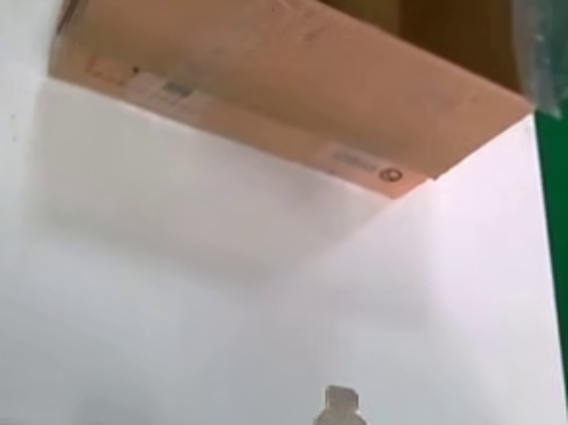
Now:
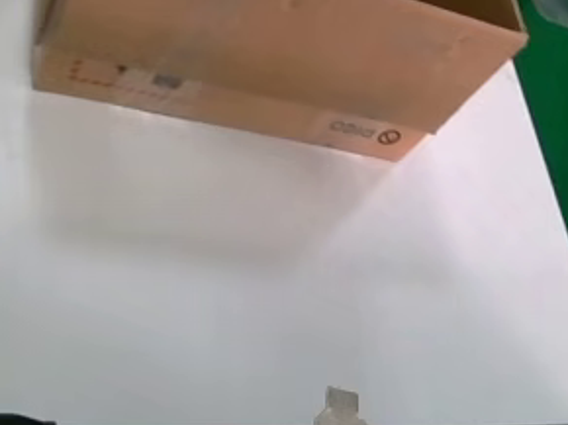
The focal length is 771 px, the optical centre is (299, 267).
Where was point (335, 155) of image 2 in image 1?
[336, 184]
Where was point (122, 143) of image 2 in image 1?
[125, 142]
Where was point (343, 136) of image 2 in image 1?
[346, 166]
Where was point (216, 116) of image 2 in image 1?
[222, 129]
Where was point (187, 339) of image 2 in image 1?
[152, 344]
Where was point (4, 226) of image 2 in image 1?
out of view
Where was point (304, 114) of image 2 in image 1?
[309, 141]
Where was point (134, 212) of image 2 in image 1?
[124, 211]
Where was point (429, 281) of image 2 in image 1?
[405, 322]
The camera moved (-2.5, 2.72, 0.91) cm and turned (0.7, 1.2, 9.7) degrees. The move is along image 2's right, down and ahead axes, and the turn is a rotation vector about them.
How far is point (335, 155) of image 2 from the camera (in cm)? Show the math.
Match in image 1: (336, 184)
Lens distortion: small
Corrected for the turn = (336, 184) rotated by (-0.7, -1.2, -9.7) degrees = (306, 190)
Parallax in y = 190 - 155 = 35 px
Pixels from centre = 190 - 267 = -77 px
Depth = (focal length · move down - pixels from centre · move ahead) / parallax = (771 · 2.72 - (-77) · 0.91) / 35 = (2097.12 - (-70.07)) / 35 = 2167.19 / 35 = 61.9 cm
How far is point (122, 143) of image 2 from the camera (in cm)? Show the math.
Match in image 1: (125, 142)
Lens distortion: small
Corrected for the turn = (125, 142) rotated by (-0.7, -1.2, -9.7) degrees = (90, 184)
Parallax in y = 184 - 143 = 41 px
Pixels from centre = 184 - 267 = -83 px
Depth = (focal length · move down - pixels from centre · move ahead) / parallax = (771 · 2.72 - (-83) · 0.91) / 41 = (2097.12 - (-75.53)) / 41 = 2172.65 / 41 = 53.0 cm
